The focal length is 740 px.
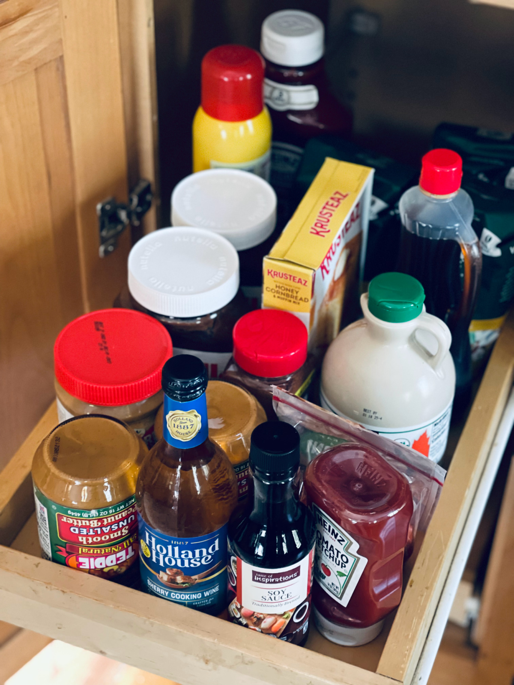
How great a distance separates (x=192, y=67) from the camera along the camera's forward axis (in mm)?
1093

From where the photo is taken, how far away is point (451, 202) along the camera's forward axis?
76cm

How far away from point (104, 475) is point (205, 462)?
9cm

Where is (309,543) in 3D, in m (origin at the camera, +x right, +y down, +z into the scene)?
(0.04, 0.16, 0.58)

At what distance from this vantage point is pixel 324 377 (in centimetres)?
73

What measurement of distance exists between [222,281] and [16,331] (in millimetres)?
258

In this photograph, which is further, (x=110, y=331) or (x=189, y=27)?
(x=189, y=27)

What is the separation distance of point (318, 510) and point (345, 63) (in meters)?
0.78

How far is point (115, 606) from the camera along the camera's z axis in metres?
0.61

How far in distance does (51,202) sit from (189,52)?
377 millimetres

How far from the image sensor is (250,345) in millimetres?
697

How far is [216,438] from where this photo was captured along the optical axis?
65 cm

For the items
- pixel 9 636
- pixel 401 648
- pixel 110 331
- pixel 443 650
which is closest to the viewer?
pixel 401 648

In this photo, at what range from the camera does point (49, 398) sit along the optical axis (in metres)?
0.96

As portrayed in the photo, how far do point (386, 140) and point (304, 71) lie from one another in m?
0.28

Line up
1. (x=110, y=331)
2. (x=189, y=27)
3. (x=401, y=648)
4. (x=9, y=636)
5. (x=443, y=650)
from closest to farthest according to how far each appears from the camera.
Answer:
(x=401, y=648), (x=110, y=331), (x=9, y=636), (x=189, y=27), (x=443, y=650)

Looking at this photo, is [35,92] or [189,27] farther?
[189,27]

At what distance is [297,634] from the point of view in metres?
0.63

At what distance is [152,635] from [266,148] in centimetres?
59

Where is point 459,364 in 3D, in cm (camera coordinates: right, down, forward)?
(23, 3, 84)

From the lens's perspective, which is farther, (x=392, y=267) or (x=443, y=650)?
(x=443, y=650)

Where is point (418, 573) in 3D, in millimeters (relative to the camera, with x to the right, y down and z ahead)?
(143, 204, 657)

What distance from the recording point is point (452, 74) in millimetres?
1078
